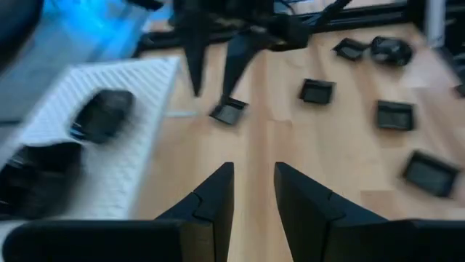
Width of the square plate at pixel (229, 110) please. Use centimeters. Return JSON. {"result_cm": 5.4}
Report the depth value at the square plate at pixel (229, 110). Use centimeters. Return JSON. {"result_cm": 48.5}
